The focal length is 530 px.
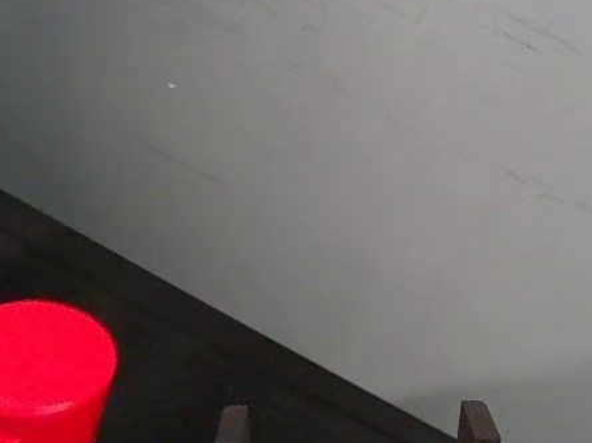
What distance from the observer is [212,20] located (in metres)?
0.614

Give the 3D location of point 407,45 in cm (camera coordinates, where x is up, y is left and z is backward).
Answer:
(19.0, -12.1, -56.3)

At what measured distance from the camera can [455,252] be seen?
63.1cm

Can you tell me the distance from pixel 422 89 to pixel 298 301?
32.2cm

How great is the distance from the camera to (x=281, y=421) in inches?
12.94

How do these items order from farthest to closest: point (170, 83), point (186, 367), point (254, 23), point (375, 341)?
point (375, 341), point (170, 83), point (254, 23), point (186, 367)

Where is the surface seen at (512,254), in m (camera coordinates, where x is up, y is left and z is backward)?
(-0.040, -0.259, -0.612)

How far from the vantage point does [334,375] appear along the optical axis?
1.257 ft

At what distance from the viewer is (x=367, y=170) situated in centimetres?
62.6

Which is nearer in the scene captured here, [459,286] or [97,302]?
[97,302]

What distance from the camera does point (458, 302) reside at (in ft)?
2.143

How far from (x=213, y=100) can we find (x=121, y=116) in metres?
0.132

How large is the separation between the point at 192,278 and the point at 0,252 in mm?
402

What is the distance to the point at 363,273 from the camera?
0.674m

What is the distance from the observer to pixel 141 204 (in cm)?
73.0

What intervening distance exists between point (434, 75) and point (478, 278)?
0.251 metres

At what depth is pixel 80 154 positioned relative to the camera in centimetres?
72.8

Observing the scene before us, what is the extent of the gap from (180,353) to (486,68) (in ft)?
1.396

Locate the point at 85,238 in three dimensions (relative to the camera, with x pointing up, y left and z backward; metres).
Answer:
(-0.013, 0.161, -0.408)

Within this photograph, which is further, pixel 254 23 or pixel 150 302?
pixel 254 23

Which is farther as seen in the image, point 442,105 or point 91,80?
point 91,80

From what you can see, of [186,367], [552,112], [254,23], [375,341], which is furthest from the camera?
[375,341]

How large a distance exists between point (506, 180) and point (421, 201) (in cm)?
9.9
